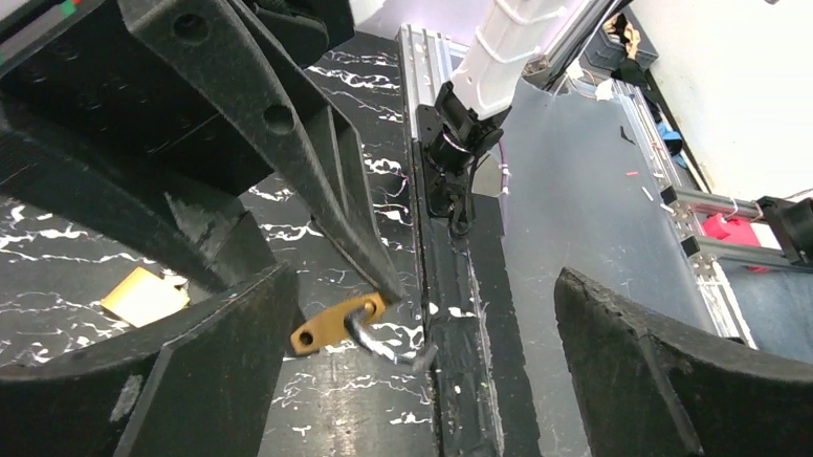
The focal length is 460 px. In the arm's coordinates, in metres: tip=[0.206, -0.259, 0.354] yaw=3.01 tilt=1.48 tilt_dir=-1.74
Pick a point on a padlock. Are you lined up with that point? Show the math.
Padlock: pixel (333, 324)
Spot straight below the gripper: (399, 296)
Error right in the picture ≈ -0.020 m
Error up in the picture ≈ -0.010 m
Picture right, in the arm's axes = (cos(yaw), sin(yaw)) = (cos(3.01), sin(3.01)) = (-0.991, 0.131)
Picture up, in the arm's axes = (-sin(yaw), cos(yaw)) = (-0.131, -0.991)
Move = error right * picture right + error up * picture up = -0.020 * (-0.991, 0.131) + (-0.010) * (-0.131, -0.991) = (0.021, 0.007) m
New position = tip + move = (0.206, -0.259) + (0.021, 0.007) = (0.227, -0.252) m
Distance to move = sqrt(0.021^2 + 0.007^2) = 0.022 m
Lined up (within 0.02 m)? 0.022 >= 0.02, so no
